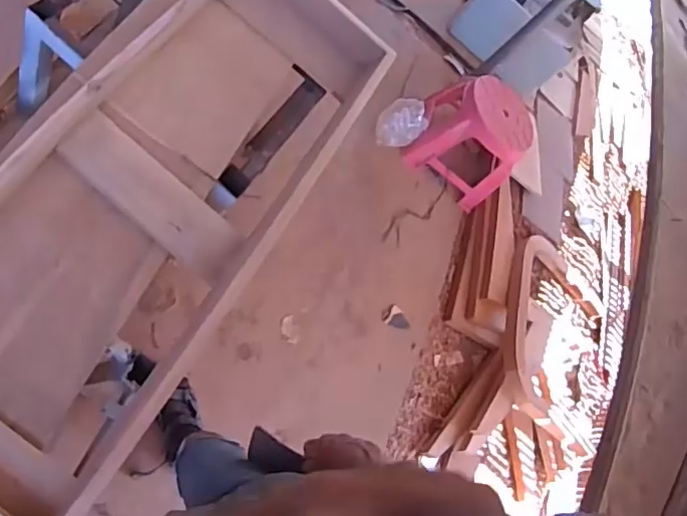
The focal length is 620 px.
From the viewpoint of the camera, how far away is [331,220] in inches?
61.96

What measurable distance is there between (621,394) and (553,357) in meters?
1.253

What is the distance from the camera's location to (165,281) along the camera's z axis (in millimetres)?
1293

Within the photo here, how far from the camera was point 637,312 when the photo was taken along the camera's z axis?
71.2 centimetres

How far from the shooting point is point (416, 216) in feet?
5.641

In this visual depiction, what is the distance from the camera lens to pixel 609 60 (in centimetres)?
287.8

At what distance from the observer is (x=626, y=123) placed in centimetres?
267.0

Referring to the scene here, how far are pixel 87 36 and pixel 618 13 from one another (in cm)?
327.2

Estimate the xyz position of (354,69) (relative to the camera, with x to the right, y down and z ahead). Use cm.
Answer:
(2.8, -38.1, 121.5)

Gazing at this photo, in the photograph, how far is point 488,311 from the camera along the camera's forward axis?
67.18 inches

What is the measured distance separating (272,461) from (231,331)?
0.690 meters

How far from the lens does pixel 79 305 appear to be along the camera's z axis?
0.834m

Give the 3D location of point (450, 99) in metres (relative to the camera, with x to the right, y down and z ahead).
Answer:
(0.339, -0.479, 1.851)

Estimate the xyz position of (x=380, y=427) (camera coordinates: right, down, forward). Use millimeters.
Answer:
(98, 412, 1466)

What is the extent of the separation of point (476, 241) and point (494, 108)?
1.305ft

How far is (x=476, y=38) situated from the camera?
2142mm
